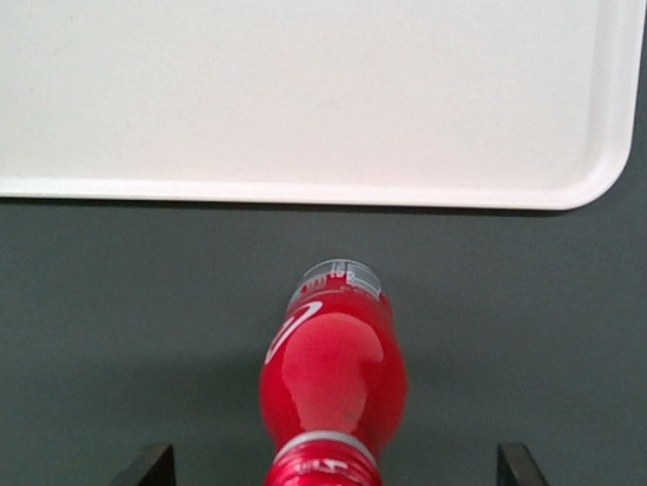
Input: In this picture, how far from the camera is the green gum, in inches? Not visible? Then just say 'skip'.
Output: skip
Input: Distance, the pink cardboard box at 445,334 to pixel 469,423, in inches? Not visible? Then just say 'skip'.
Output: skip
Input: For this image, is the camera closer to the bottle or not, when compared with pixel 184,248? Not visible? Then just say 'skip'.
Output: Yes
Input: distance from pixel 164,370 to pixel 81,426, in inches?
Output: About 2in
